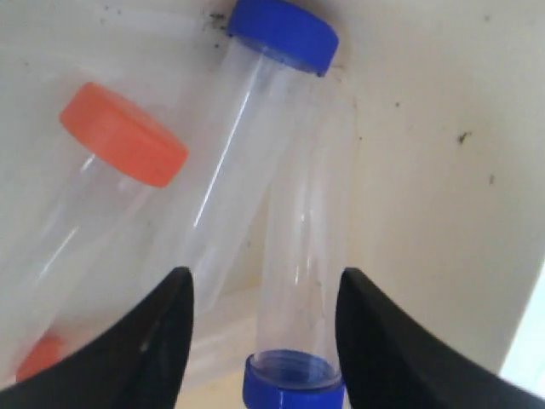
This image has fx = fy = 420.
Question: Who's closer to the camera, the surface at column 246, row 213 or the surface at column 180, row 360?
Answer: surface at column 180, row 360

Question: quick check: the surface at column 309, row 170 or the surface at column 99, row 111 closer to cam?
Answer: surface at column 99, row 111

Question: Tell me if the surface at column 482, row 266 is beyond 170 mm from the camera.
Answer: no

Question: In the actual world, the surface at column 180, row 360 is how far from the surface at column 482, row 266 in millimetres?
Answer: 84

